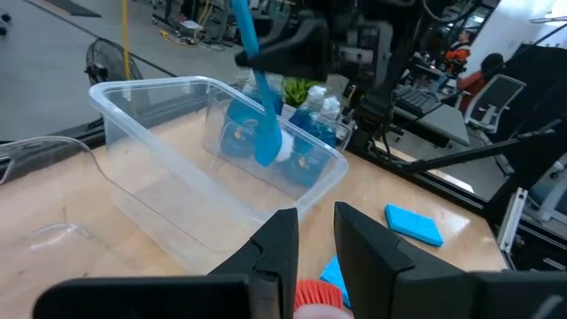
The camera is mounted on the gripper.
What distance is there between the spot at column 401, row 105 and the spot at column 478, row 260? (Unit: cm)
65.5
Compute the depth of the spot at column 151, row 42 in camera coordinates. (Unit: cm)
366.9
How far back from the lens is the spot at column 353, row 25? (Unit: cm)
25.7
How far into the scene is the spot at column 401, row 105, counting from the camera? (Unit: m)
1.057
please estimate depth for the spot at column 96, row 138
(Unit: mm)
439
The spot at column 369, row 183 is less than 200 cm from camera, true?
Yes.
